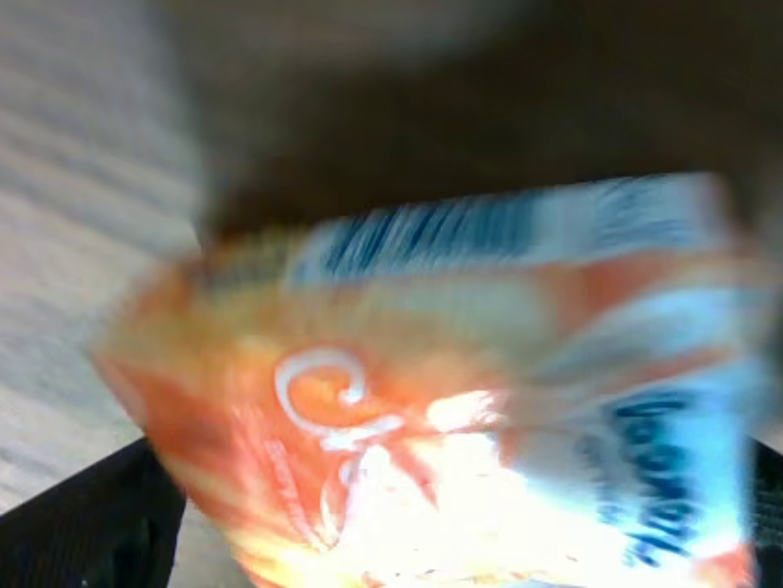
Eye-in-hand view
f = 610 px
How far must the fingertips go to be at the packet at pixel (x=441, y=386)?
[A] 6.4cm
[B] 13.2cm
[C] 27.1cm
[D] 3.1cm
D
